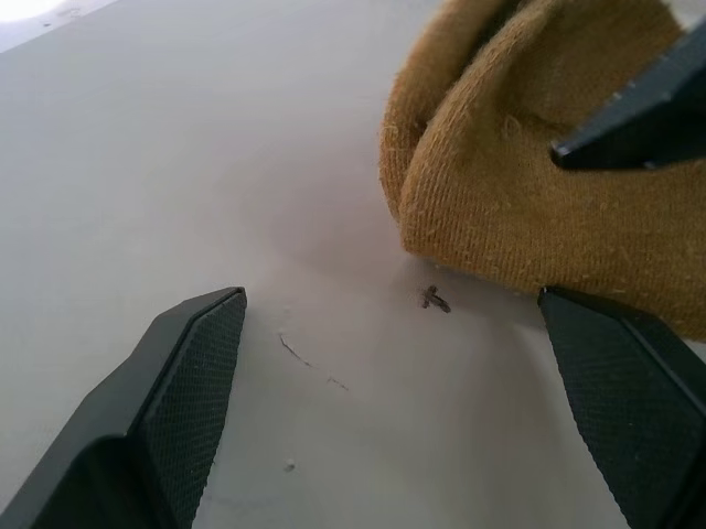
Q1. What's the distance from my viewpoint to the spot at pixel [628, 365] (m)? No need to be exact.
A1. Approximately 0.07 m.

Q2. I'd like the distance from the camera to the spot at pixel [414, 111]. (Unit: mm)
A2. I'd say 92 mm.

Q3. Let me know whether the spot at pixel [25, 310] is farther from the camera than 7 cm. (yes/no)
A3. yes

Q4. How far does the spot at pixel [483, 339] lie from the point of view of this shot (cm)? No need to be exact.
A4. It's 10 cm away.

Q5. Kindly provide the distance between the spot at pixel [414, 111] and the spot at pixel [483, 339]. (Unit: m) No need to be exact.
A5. I'd say 0.05 m.

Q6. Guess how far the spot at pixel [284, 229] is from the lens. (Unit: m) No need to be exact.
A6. Its depth is about 0.12 m.

